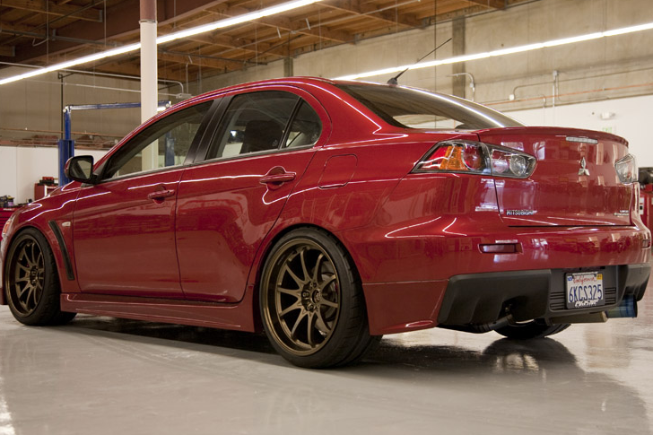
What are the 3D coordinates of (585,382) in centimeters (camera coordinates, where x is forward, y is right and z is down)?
(310, 101, 64)

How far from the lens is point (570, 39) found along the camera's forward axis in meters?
14.4

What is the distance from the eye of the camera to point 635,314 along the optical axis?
139 inches

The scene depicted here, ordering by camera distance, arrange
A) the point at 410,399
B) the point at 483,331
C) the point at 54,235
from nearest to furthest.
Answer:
the point at 410,399 → the point at 483,331 → the point at 54,235

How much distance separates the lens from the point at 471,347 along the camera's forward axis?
3.99 meters

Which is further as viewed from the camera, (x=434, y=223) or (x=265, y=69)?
(x=265, y=69)

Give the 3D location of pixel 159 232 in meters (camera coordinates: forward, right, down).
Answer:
(3.96, -0.83, 0.08)

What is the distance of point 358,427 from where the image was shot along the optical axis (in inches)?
95.0

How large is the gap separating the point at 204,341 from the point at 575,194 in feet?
6.85

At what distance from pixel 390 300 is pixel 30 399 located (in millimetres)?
1347

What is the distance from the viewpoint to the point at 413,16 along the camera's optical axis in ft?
66.5

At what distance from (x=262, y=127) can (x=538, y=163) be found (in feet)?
4.37

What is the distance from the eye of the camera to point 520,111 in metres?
18.4

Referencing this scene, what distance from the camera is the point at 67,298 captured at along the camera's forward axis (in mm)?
4605

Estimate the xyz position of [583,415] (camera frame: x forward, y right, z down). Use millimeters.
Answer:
(2557, 825, 636)

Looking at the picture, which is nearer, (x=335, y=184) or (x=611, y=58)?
(x=335, y=184)

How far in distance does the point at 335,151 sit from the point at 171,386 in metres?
1.14

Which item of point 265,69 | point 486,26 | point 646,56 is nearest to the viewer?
point 646,56

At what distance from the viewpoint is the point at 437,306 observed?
2.94m

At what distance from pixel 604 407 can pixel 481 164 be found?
0.96 metres

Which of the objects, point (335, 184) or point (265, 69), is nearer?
point (335, 184)

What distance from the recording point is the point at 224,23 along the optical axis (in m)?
13.2

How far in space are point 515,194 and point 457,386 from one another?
2.51ft
